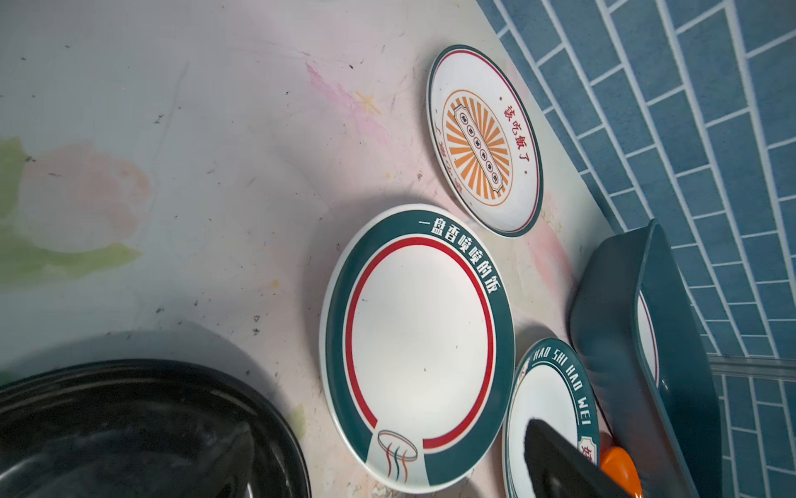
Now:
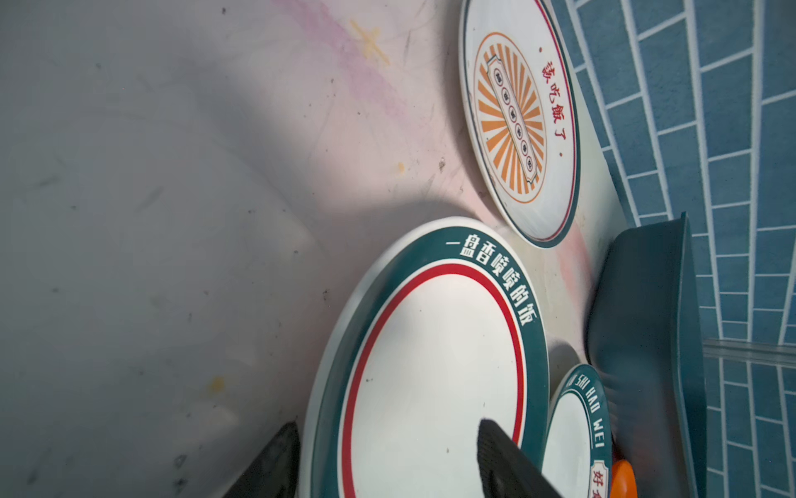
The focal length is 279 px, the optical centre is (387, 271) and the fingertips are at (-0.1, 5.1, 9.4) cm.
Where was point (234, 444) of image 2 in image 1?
[284, 318]
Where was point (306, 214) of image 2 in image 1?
[327, 198]
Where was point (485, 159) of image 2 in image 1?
[451, 171]
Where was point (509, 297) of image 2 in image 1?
[475, 270]
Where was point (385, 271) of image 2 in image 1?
[370, 231]
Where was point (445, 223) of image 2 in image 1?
[416, 207]
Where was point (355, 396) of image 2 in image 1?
[354, 308]
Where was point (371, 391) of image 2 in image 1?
[367, 309]
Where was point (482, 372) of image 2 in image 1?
[455, 323]
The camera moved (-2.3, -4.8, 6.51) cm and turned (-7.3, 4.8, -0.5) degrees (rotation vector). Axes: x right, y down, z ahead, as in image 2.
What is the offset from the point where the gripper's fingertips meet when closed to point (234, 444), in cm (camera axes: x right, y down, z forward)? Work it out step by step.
Match in image 1: (284, 318)
Lens distortion: small
Without the rotation = (284, 318) rotated by (7.3, -4.8, 0.5) degrees = (258, 282)
Parallax in y = 282 − 444 = -162 px
Pixels from centre = 282 − 271 = 11 px
Depth = (focal length × move down − pixels from centre × move ahead) ÷ parallax = (279 × (-4.8) − 11 × 6.51) ÷ (-162) = (-1339.2 − 71.61) ÷ (-162) = -1410.81 ÷ (-162) = 8.7 cm
Right of the camera ≈ -4.8 cm
Down from the camera ≈ 5.0 cm
From the fingertips = (right, down, depth) − fingertips = (-4.8, 5.0, 8.7) − (-0.1, 5.1, 9.4) = (-4.7, -0.1, -0.7) cm
Would closing now pinch that exact spot? maybe
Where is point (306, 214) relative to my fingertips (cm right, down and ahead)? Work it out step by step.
Match in image 1: (327, 198)
Lens distortion: small
Without the rotation = (327, 198) rotated by (7.3, -4.8, 0.5) degrees = (300, 156)
Parallax in y = 156 − 214 = -58 px
Pixels from centre = 156 − 271 = -115 px
Depth = (focal length × move down − pixels from centre × move ahead) ÷ parallax = (279 × (-4.8) − (-115) × 6.51) ÷ (-58) = (-1339.2 − (-748.65)) ÷ (-58) = -590.55 ÷ (-58) = 10.2 cm
Right of the camera = (x − centre x) × depth ÷ focal length = (306 − 387) × 10.2 ÷ 279 = -3.0 cm
Down from the camera = (y − centre y) × depth ÷ focal length = (214 − 271) × 10.2 ÷ 279 = -2.1 cm
From the fingertips = (right, down, depth) − fingertips = (-3.0, -2.1, 10.2) − (-0.1, 5.1, 9.4) = (-2.9, -7.2, 0.8) cm
Would closing now pinch that exact spot? no
